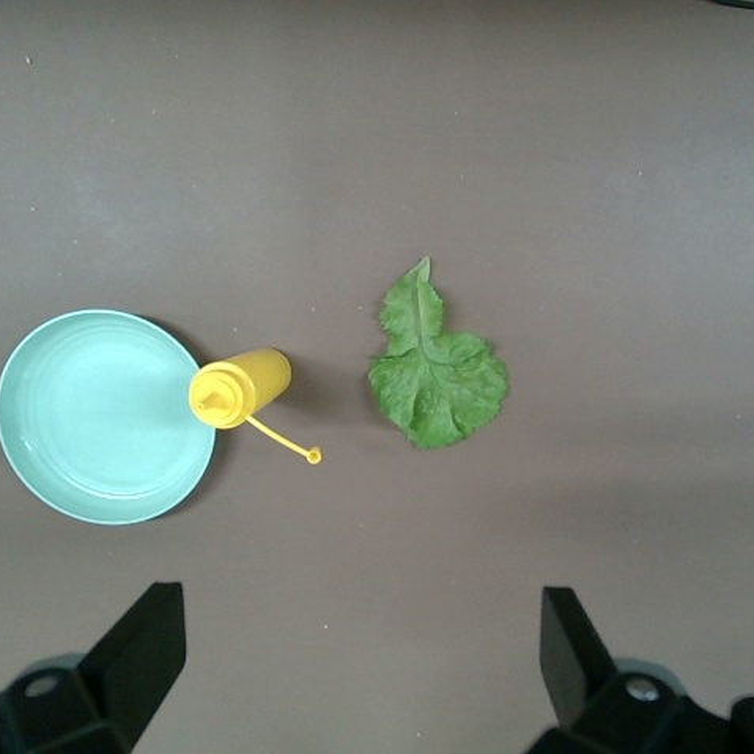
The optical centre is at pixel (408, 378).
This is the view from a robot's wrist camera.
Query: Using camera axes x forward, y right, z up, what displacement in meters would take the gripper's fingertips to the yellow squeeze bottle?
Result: (0.252, -0.105, 0.056)
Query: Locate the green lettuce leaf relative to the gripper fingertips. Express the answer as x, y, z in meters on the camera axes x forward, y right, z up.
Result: (0.393, 0.041, 0.054)
